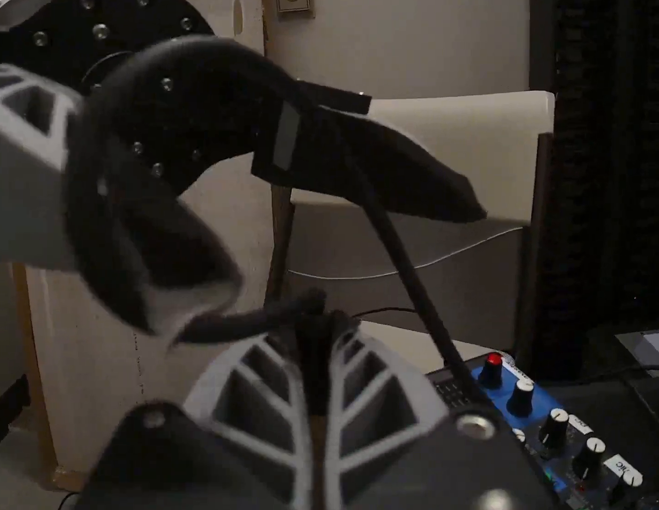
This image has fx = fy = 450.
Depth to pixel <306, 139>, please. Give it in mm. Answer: 150
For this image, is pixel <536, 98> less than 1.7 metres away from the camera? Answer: yes
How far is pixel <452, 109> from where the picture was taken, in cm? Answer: 75.1
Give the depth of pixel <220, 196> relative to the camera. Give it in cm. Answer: 93.4
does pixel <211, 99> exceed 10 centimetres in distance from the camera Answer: yes
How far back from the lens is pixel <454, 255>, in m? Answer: 1.158
